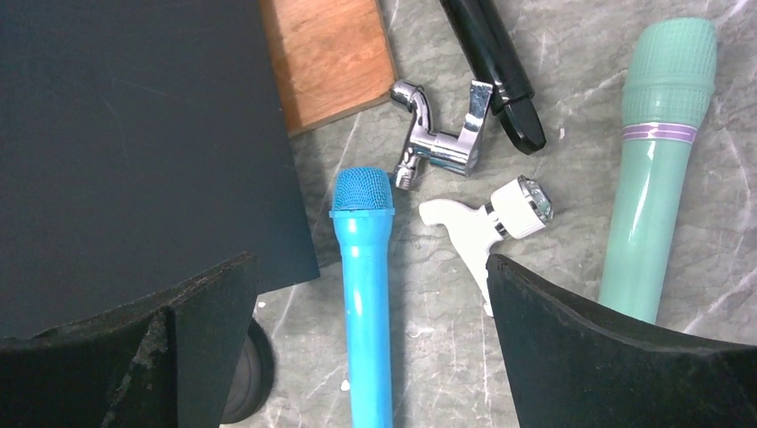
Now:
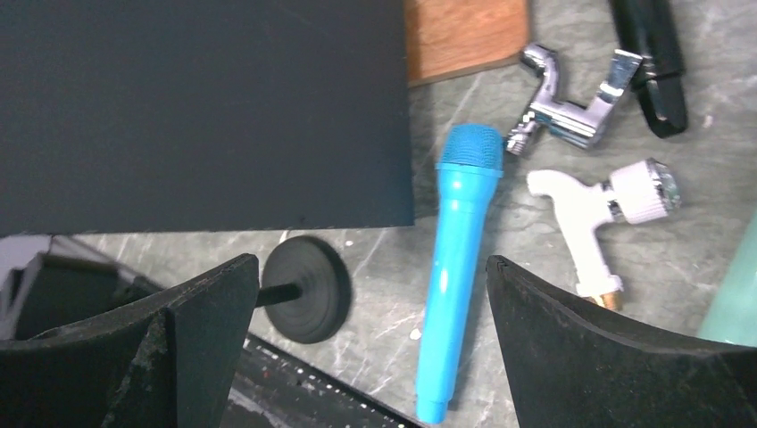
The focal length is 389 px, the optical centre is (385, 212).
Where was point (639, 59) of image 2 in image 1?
[491, 87]
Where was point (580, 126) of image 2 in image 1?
[455, 154]
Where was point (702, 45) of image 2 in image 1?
[542, 67]
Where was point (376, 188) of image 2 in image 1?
[271, 249]
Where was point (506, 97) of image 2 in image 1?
[386, 134]
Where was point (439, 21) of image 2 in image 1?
[309, 69]
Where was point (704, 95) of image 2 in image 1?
[554, 111]
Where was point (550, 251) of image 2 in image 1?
[455, 275]
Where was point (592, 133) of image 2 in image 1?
[466, 159]
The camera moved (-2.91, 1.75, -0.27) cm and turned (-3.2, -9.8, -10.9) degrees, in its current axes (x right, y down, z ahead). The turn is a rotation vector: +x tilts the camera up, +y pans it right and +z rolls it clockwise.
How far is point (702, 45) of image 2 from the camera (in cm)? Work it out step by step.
In image 1: (542, 67)
Lens distortion: small
With the camera's turn undone = (542, 67) rotated by (3.2, 9.8, 10.9) degrees = (661, 69)
Shift in x = 661 − 702 = -41 px
Pixels from centre = 661 − 385 = 276 px
Depth = (focal length × move right − pixels from centre × move ahead) / shift = (389 × (-2.91) − 276 × (-0.27)) / (-41) = (-1131.99 − (-74.52)) / (-41) = -1057.47 / (-41) = 25.8 cm
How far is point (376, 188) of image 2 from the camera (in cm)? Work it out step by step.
In image 1: (271, 249)
Lens distortion: small
With the camera's turn undone = (271, 249) rotated by (3.2, 9.8, 10.9) degrees = (338, 211)
Shift in x = 338 − 376 = -38 px
Pixels from centre = 338 − 385 = -47 px
Depth = (focal length × move right − pixels from centre × move ahead) / shift = (389 × (-2.91) − (-47) × (-0.27)) / (-38) = (-1131.99 − 12.69) / (-38) = -1144.68 / (-38) = 30.1 cm
